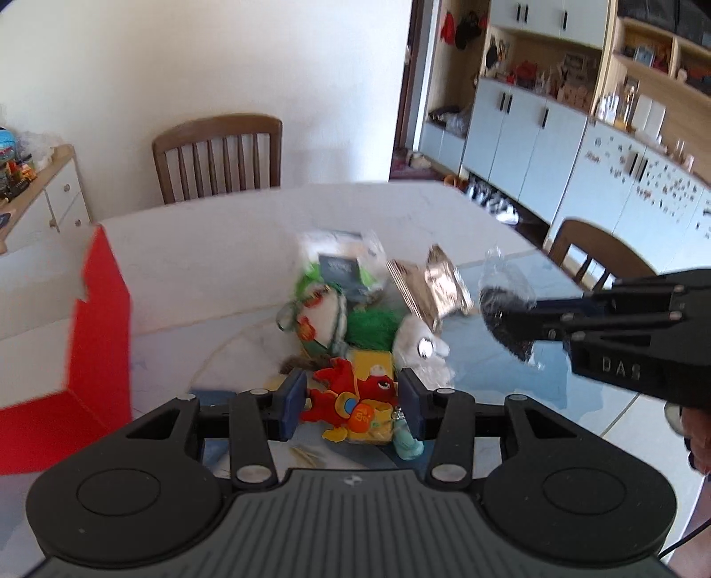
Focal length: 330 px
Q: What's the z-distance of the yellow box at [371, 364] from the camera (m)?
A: 0.26 meters
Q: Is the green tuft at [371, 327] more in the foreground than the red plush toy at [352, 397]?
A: no
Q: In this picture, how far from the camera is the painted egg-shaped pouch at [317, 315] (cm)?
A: 28 centimeters
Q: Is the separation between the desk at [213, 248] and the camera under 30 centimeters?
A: no
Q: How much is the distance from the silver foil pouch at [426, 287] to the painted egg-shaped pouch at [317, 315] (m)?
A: 0.12 meters
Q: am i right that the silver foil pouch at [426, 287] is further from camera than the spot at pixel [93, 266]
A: yes
